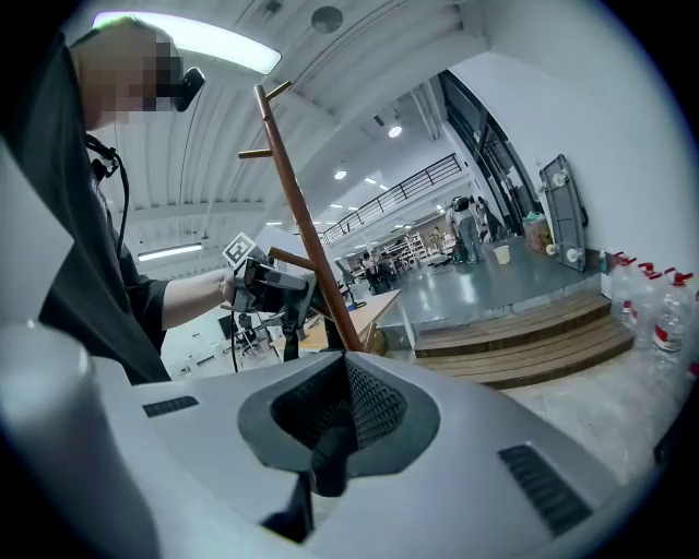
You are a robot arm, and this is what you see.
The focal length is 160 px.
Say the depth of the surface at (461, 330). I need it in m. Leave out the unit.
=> 1.37
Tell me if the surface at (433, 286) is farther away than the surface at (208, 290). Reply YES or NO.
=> YES
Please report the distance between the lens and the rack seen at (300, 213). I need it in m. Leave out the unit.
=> 0.30
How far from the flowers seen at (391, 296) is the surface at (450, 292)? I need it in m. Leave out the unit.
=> not in frame
